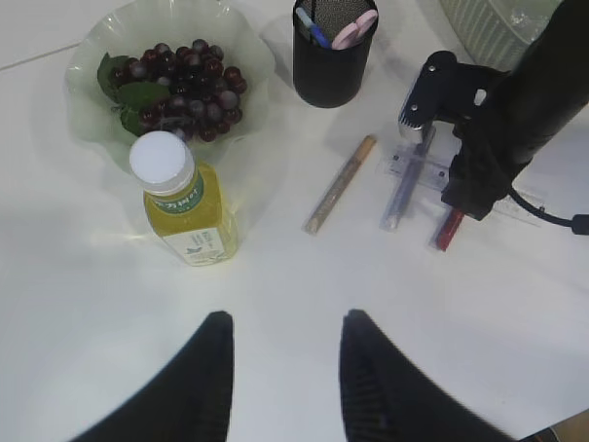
> gripper needs to back off from the pen holder @ (328, 75) — up or down in the frame?
down
> with the gripper stationary, does the pen holder @ (328, 75) need to move left to line up with it?
yes
> Moving the pen holder @ (328, 75) horizontally to reach the bottle @ (187, 213): right or left?
left
> Direction in the image for moving the bottle @ (187, 213) to the pen holder @ (328, 75)? Answer up or down.
up
